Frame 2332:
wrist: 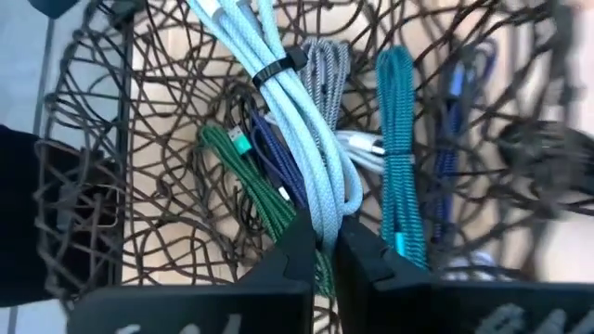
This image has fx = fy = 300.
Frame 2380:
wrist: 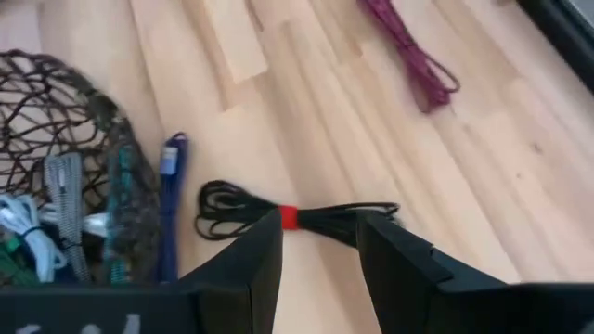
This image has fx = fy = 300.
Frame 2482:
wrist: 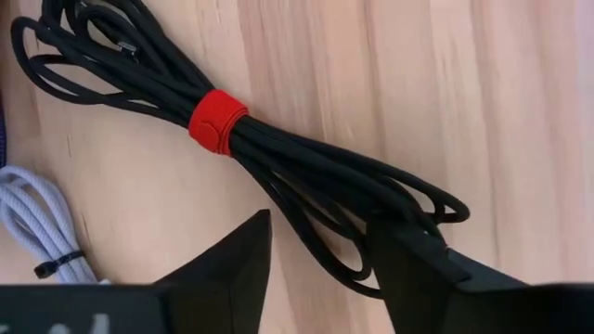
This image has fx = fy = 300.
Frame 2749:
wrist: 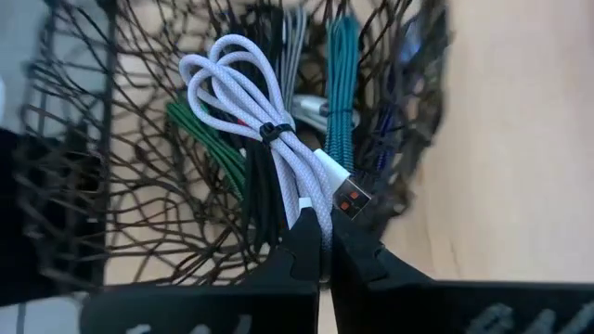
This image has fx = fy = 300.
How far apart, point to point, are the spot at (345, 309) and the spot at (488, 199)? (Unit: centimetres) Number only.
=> 17.1
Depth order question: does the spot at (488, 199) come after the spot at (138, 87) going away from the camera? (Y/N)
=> N
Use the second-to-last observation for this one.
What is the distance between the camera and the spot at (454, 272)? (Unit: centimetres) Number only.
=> 6.2
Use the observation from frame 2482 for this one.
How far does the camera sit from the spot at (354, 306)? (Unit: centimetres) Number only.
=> 13.3
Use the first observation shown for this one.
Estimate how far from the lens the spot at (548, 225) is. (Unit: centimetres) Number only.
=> 18.8
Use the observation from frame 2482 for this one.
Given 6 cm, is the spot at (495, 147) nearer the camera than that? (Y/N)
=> N
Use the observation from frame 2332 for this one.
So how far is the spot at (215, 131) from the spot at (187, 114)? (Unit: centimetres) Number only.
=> 6.9
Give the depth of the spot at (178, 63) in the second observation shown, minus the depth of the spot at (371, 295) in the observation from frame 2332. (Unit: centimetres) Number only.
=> 29.2
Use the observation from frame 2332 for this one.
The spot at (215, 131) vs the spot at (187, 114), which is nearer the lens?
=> spot at (215, 131)
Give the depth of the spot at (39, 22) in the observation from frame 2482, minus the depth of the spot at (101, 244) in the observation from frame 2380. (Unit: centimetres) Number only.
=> -16.8
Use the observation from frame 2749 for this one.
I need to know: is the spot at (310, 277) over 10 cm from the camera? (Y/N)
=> N
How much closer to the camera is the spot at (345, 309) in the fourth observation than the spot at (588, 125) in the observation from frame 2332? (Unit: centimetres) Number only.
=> 11.2
